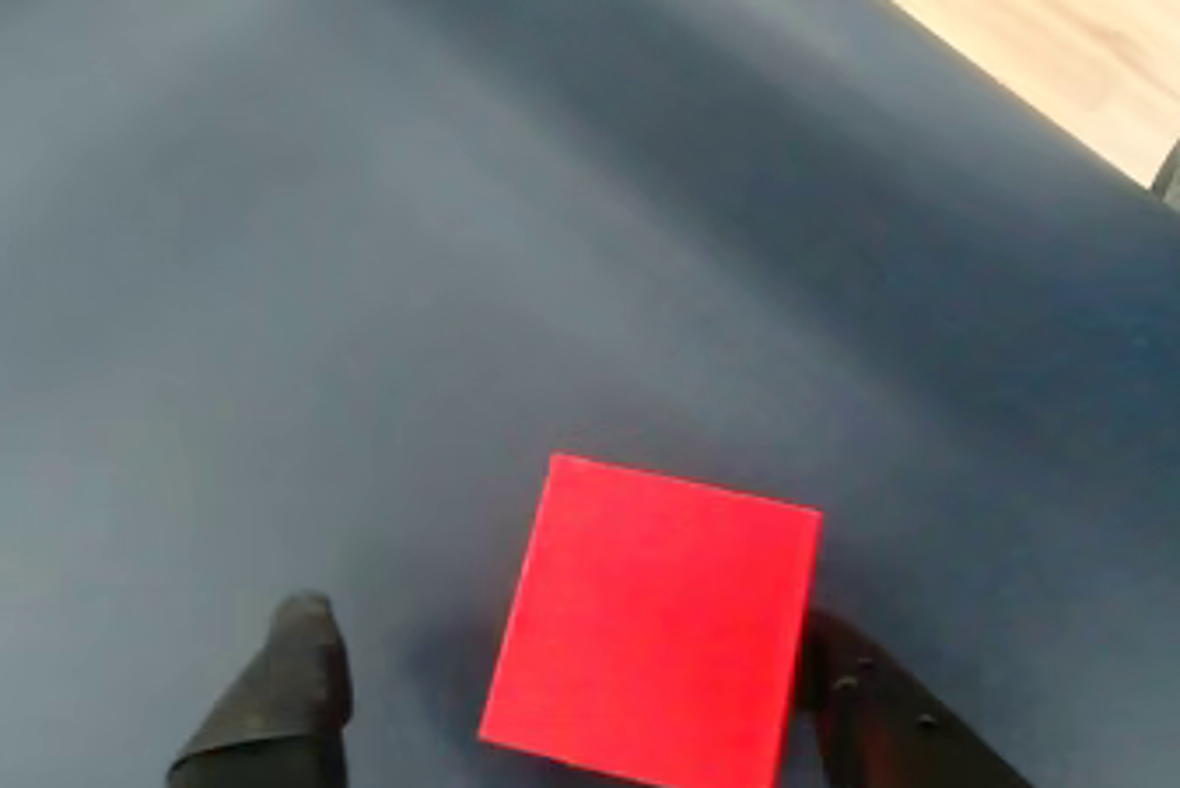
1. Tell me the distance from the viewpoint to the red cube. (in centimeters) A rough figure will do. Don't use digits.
Twelve centimetres.
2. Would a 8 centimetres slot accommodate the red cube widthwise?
Yes.
